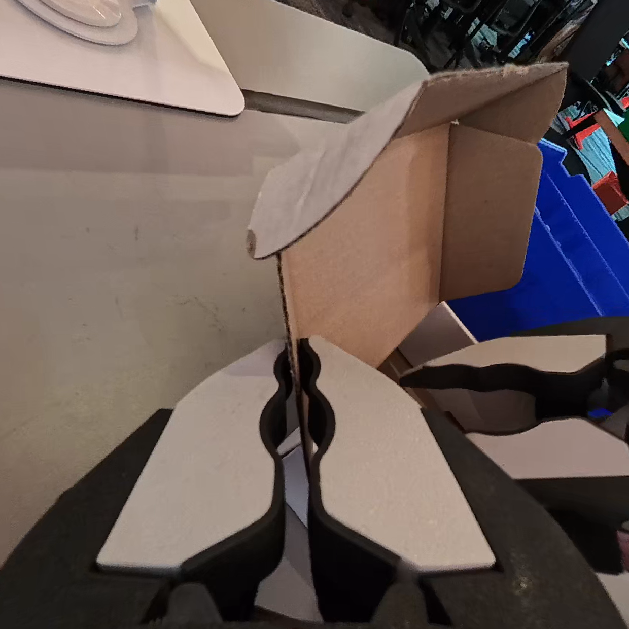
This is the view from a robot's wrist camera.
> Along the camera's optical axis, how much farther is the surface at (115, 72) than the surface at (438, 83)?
approximately 17.1 centimetres
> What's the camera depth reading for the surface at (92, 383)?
approximately 18.1 centimetres
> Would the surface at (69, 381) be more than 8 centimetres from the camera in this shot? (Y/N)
Y
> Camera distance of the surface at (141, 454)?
approximately 7.8 centimetres
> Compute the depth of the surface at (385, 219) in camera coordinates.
approximately 18.5 centimetres
